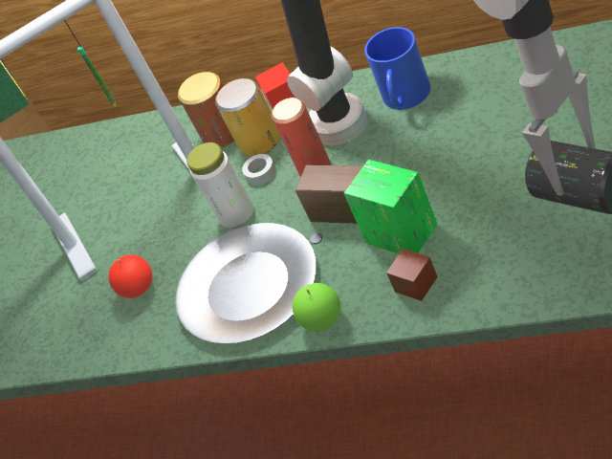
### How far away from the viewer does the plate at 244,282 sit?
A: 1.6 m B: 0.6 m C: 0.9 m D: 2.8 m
A

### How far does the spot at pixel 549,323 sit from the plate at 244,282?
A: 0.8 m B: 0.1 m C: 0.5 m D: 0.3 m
C

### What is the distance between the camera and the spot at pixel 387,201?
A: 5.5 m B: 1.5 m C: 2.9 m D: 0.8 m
B

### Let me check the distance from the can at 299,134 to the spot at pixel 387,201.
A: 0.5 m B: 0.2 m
B

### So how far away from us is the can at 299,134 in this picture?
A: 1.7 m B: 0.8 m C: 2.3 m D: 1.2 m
A

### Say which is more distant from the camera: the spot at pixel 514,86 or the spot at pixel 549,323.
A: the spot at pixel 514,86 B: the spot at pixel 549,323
A

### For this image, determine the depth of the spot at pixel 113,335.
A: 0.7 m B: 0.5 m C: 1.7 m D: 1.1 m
C

